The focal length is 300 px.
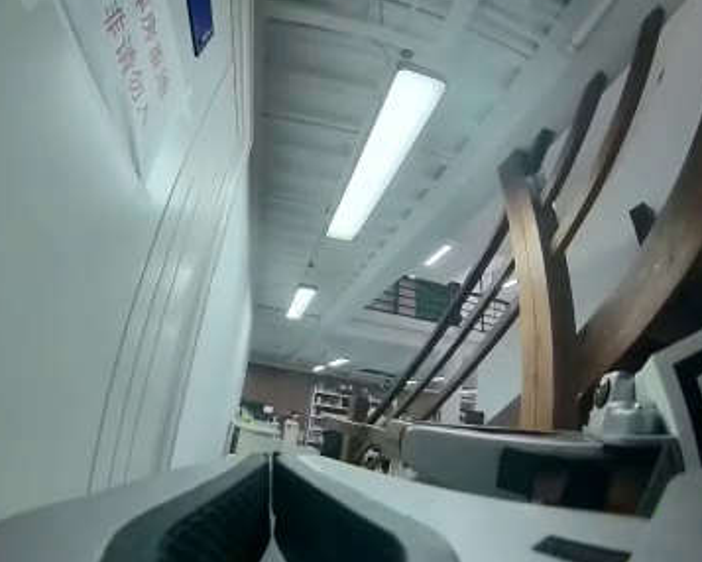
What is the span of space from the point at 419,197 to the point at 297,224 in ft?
3.32

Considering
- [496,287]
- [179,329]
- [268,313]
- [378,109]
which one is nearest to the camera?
[179,329]

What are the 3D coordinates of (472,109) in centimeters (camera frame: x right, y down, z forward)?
(65.6, -87.3, 146.0)

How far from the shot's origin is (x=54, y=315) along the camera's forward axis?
0.21 meters

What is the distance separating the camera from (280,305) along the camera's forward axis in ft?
10.23

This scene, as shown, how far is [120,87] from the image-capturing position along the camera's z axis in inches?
10.35

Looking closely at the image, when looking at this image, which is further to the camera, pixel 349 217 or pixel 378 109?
pixel 349 217

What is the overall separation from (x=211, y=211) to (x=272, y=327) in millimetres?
2561

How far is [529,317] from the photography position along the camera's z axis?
3.809ft

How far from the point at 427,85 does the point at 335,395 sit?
3.37 meters

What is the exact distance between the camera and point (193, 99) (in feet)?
1.67

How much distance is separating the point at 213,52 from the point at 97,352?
69.3cm

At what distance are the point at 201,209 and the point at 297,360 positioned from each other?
3.09 meters

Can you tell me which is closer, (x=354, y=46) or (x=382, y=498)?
(x=382, y=498)

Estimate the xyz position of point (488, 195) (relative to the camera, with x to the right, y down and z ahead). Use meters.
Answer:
(0.803, -0.491, 1.724)

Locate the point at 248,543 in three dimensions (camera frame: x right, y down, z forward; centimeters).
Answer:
(-2.8, 8.7, 7.2)

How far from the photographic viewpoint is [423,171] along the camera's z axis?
1894mm

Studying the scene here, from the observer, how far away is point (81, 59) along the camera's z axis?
0.598ft

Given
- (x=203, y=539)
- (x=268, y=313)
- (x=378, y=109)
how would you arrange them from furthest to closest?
1. (x=268, y=313)
2. (x=378, y=109)
3. (x=203, y=539)

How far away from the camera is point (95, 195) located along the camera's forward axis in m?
0.26

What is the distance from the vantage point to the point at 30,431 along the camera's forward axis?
0.549 ft

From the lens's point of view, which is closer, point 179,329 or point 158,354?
point 158,354

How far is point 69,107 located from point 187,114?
355mm
